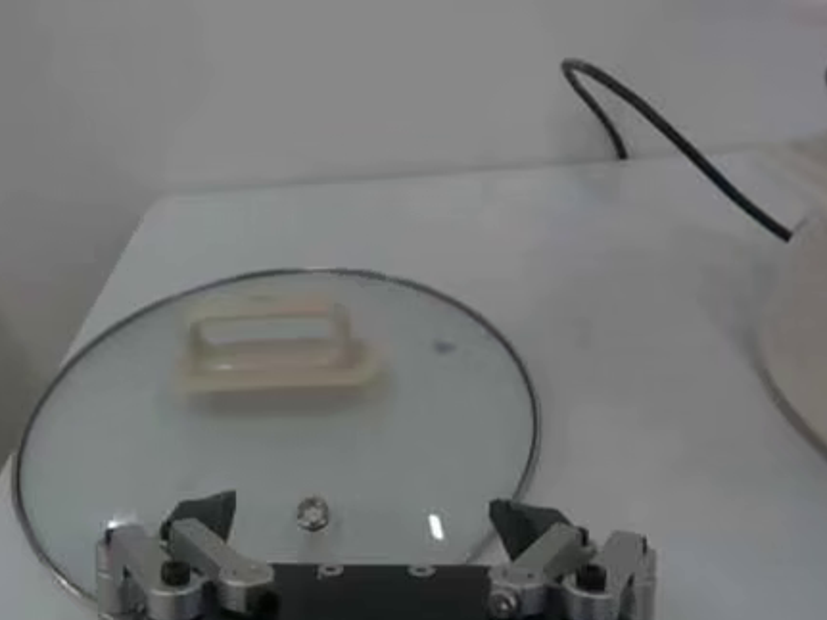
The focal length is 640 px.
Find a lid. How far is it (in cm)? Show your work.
Location: (321, 390)
Endpoints: (21, 448), (533, 401)
Apparent size = sqrt((533 - 21)^2 + (448 - 401)^2) = 514 px
True size ≈ 27.7 cm
Distance = focal length * true size / apparent size = 640 * 27.7 / 514 = 34.5 cm
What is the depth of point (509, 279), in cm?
44.3
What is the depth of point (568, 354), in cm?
37.1
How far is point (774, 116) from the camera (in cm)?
57.9
